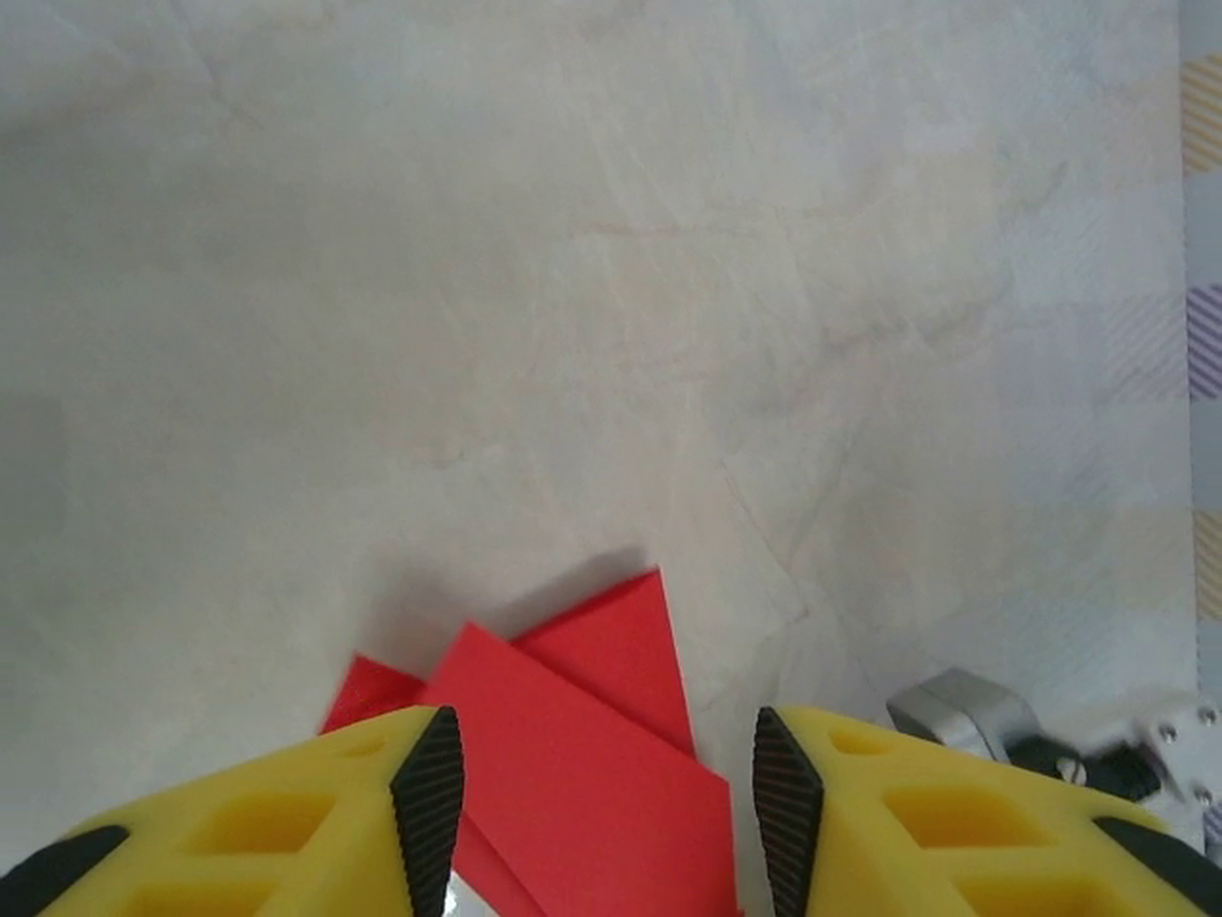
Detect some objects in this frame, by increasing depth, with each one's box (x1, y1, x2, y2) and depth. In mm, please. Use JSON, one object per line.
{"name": "red folded paper", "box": [319, 655, 424, 734], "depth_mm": 134}
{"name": "red folded paper", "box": [453, 812, 546, 917], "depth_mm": 146}
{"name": "red folded paper", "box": [420, 625, 737, 917], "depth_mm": 163}
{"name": "red folded paper", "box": [514, 569, 695, 757], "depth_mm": 165}

